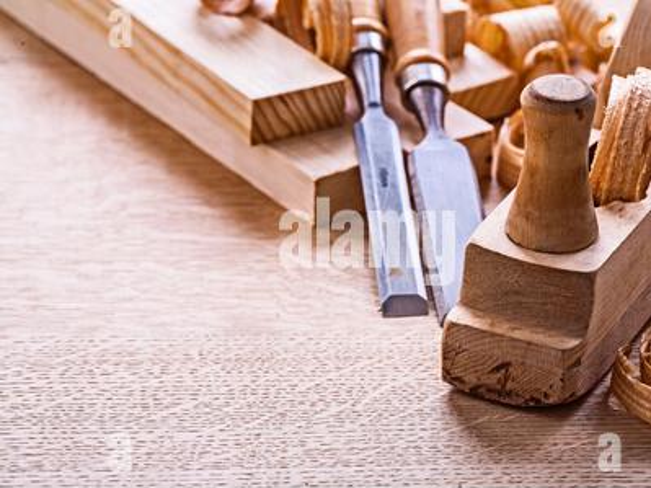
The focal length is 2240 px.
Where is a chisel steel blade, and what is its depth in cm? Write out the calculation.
Pixel: (390, 216)
Endpoints: (371, 106), (405, 315)
Apparent size = sqrt((405 - 371)^2 + (315 - 106)^2) = 212 px
Physical size: about 10.7 cm
Depth = focal length * physical size / apparent size = 2240 * 10.7 / 212 = 113.1 cm
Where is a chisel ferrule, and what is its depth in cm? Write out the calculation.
Pixel: (423, 77)
Endpoints: (400, 79), (446, 74)
Apparent size = sqrt((446 - 400)^2 + (79 - 74)^2) = 46 px
Physical size: about 2.4 cm
Depth = focal length * physical size / apparent size = 2240 * 2.4 / 46 = 116.9 cm
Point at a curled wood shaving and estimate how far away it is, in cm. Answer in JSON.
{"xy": [633, 136], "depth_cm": 104.7}
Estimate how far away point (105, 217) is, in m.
1.161
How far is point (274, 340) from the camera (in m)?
1.078
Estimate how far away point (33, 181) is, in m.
1.187
